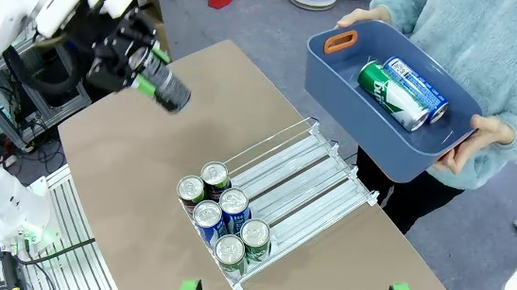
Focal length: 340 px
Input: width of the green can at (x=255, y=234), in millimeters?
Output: I'd put it at 45 millimeters.
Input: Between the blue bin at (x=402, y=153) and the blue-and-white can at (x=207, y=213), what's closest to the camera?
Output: That would be the blue bin.
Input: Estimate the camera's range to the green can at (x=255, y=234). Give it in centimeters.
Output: Close to 57.9 centimeters.
